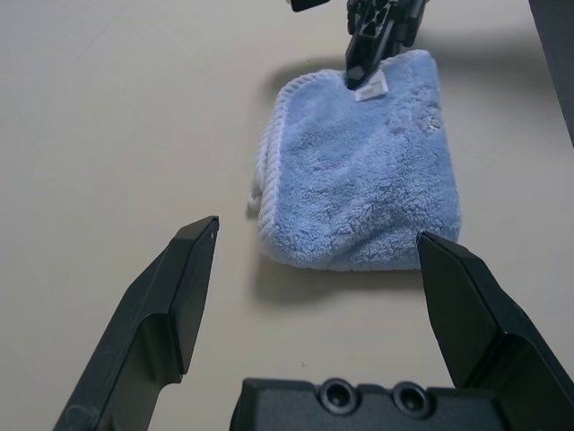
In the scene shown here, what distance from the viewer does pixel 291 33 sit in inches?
14.95

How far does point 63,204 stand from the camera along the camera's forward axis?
1.023 feet

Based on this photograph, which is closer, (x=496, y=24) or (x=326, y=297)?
(x=326, y=297)

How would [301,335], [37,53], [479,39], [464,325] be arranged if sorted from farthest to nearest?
[37,53] > [479,39] > [301,335] > [464,325]

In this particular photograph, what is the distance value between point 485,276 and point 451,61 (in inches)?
11.16

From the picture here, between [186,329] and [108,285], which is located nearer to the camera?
[186,329]

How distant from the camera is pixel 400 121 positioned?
0.253 metres

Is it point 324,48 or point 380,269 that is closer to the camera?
point 380,269

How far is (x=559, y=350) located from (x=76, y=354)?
0.284 metres

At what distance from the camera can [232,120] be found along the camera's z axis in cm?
32.4

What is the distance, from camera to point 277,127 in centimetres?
28.7

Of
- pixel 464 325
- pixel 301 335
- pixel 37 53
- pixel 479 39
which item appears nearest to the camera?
pixel 464 325

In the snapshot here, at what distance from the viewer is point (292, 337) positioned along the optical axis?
21.4cm

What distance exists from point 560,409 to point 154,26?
52.2 centimetres

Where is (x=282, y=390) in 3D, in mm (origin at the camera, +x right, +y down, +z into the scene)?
(-1, 30, 61)

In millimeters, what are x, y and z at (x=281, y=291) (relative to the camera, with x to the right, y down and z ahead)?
(-4, 48, 231)

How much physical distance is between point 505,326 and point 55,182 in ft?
1.227

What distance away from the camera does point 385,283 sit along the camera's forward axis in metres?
0.219

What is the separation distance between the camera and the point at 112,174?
31.9cm

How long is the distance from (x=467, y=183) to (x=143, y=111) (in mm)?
310

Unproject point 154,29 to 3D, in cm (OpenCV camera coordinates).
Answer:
(-16.8, -24.1, 44.4)

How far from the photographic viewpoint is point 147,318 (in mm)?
75

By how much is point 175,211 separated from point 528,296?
0.244 metres
